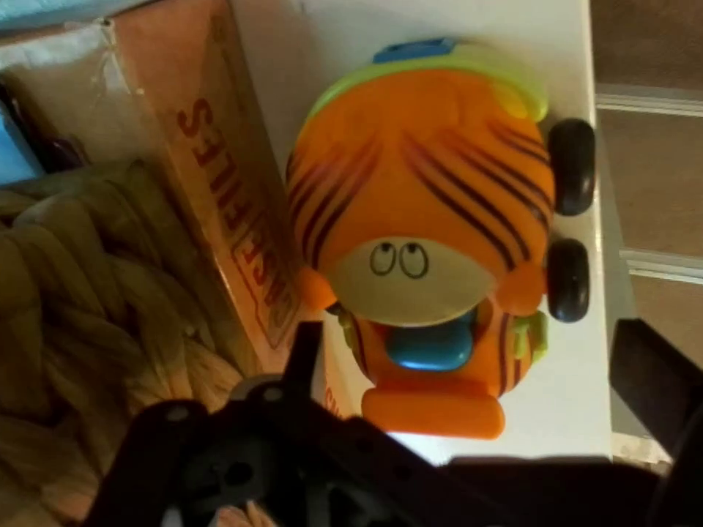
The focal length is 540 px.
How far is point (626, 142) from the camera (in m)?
1.191
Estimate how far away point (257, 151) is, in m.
0.193
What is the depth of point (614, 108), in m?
0.991
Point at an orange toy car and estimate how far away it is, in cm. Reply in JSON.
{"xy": [430, 181], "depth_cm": 13.5}
